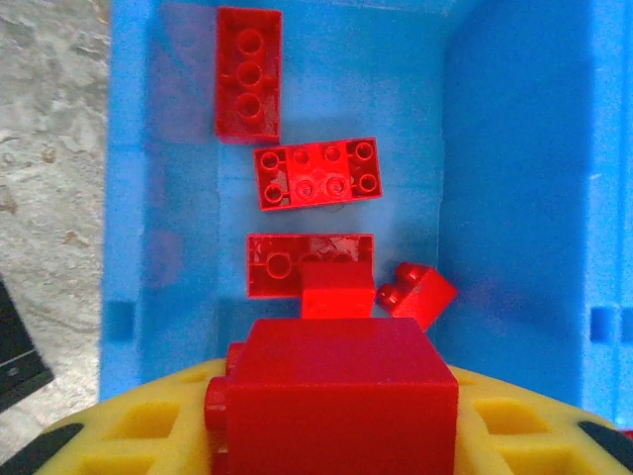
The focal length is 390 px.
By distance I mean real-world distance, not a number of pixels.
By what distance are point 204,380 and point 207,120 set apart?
13.4 centimetres

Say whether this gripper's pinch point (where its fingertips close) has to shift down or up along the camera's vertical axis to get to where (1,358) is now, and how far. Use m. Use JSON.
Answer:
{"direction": "down", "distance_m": 0.023}

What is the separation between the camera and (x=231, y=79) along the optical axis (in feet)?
0.638

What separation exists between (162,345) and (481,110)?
0.172 m

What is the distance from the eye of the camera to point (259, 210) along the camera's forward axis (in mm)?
216

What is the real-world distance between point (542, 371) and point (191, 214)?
144mm

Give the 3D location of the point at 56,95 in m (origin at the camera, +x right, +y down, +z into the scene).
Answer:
(-0.144, -0.078, 0.209)

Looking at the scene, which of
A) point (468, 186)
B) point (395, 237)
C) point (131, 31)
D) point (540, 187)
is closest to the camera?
point (131, 31)

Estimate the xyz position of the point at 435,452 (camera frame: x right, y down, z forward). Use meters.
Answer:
(0.019, 0.036, 0.064)

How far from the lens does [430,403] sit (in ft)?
0.205

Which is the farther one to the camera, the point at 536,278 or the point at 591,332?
the point at 536,278

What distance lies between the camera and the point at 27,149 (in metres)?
0.207

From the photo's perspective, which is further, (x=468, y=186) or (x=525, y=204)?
(x=468, y=186)

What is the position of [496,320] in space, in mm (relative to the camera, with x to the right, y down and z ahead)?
(75, 35, 166)

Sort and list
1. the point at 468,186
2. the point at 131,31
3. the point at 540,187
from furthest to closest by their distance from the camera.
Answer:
the point at 468,186 > the point at 540,187 > the point at 131,31

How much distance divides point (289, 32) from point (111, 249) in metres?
0.167

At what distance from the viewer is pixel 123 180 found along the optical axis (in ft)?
0.345

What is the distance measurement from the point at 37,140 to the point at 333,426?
0.229 metres

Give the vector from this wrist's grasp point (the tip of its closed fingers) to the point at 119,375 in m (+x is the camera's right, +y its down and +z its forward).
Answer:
(-0.057, 0.003, 0.013)

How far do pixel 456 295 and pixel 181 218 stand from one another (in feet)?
0.456

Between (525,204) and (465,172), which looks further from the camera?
(465,172)

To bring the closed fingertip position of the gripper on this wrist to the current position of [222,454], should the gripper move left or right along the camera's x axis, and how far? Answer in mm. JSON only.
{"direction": "left", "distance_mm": 22}

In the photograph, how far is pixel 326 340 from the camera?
7.5 centimetres

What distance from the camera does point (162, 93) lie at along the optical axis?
12.1 cm

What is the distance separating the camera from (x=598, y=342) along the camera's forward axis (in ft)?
0.391

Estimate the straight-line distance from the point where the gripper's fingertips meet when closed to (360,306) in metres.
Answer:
0.081

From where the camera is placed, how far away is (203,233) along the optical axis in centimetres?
17.9
